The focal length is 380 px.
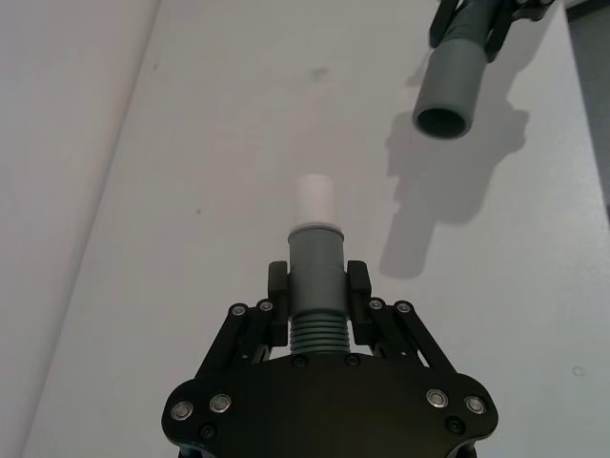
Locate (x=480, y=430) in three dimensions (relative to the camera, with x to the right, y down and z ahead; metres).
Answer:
(0.044, 0.053, 0.095)

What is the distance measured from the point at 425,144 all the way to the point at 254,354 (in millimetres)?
225

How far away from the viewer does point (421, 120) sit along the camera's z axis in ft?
0.64

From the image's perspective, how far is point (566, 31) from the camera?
0.928 ft

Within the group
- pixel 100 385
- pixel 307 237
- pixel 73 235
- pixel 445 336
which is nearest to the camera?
pixel 307 237

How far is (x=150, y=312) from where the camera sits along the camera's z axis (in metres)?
0.34

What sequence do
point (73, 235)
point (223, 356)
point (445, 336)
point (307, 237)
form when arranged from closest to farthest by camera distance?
point (223, 356)
point (307, 237)
point (445, 336)
point (73, 235)

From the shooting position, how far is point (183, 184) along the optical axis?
0.39m

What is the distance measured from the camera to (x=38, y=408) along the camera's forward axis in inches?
14.05

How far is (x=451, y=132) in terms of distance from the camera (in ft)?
0.63

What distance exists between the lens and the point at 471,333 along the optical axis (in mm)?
227

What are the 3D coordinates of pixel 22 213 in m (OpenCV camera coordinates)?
(-0.293, -0.010, 0.383)

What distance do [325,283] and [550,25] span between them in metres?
0.29

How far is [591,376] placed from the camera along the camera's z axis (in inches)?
7.67

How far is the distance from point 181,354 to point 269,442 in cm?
24.7

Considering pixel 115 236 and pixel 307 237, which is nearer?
pixel 307 237

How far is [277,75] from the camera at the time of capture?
397mm

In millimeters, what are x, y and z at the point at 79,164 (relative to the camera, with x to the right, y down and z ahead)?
(-271, -70, 445)

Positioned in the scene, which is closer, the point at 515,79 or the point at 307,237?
the point at 307,237

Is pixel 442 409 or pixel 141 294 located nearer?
pixel 442 409

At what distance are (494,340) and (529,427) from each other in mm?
46

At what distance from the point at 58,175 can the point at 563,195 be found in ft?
1.58

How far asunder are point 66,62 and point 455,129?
0.46m
